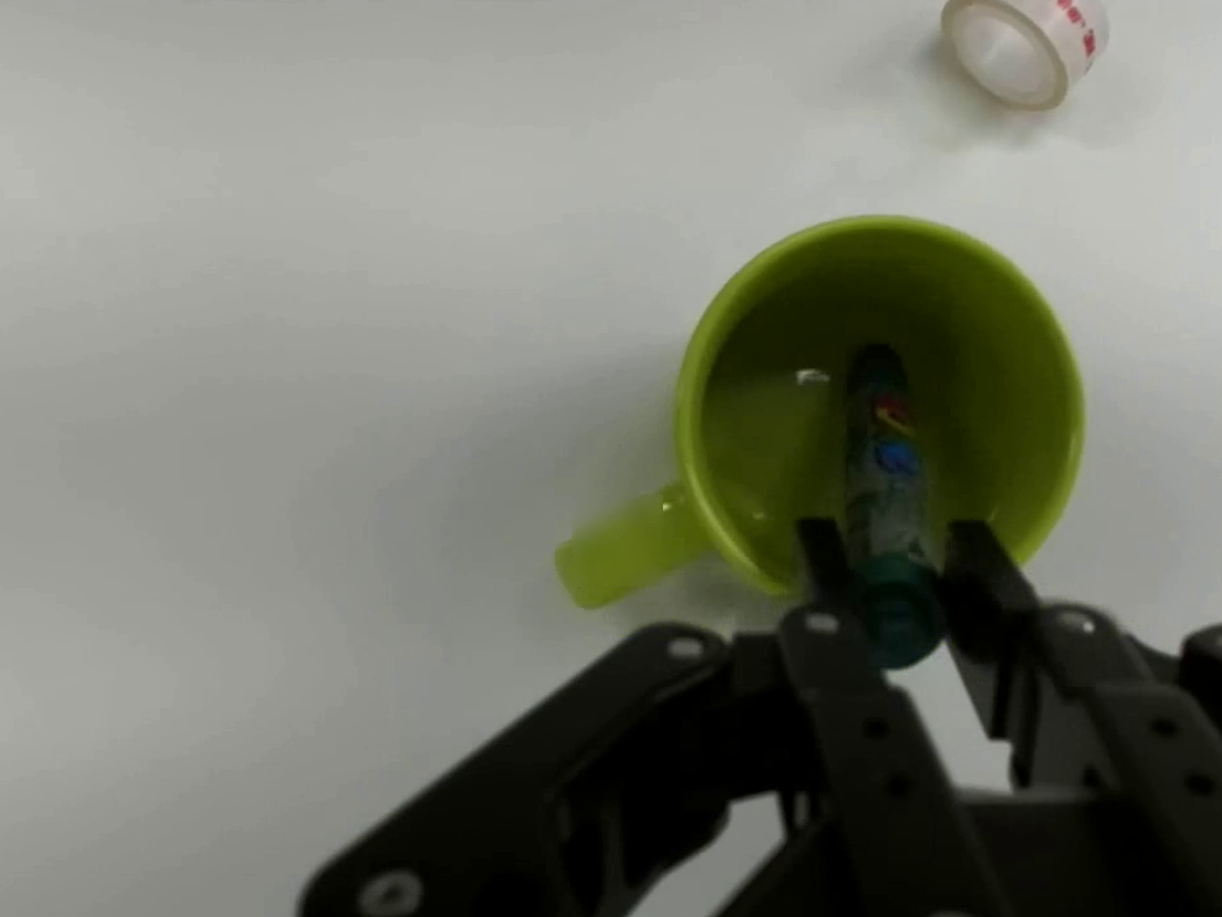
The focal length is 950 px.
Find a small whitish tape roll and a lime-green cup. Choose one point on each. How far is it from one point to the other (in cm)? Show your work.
Small whitish tape roll: pixel (1030, 43), depth ≈ 26.1 cm
Lime-green cup: pixel (869, 281), depth ≈ 24.0 cm
Gap in the image plane ≈ 8.4 cm
Depth gap = 26.1 − 24.0 = 2.1 cm
Distance = √(gap in the image plane² + depth gap²) = √(8.4² + 2.1²) = 8.7 cm
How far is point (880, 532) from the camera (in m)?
0.177
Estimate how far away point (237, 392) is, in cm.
27.6
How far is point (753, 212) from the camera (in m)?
0.285
